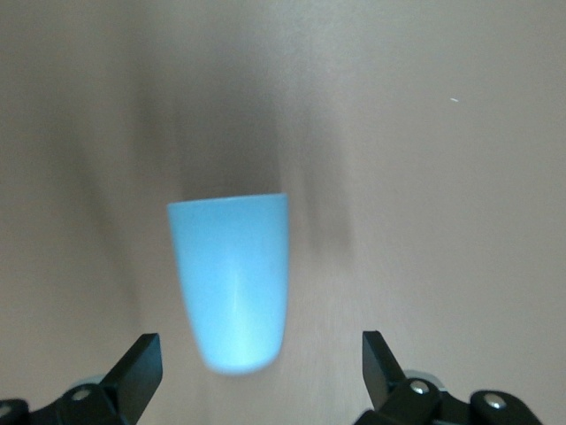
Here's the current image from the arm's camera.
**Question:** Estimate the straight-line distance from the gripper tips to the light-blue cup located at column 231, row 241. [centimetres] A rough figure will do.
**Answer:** 5

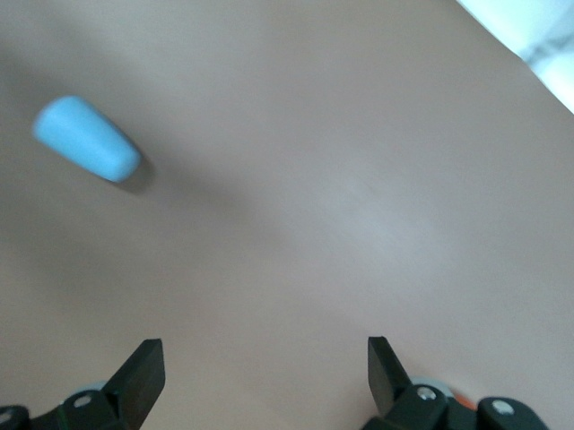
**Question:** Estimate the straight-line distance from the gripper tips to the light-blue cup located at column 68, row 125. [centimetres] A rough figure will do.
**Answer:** 41

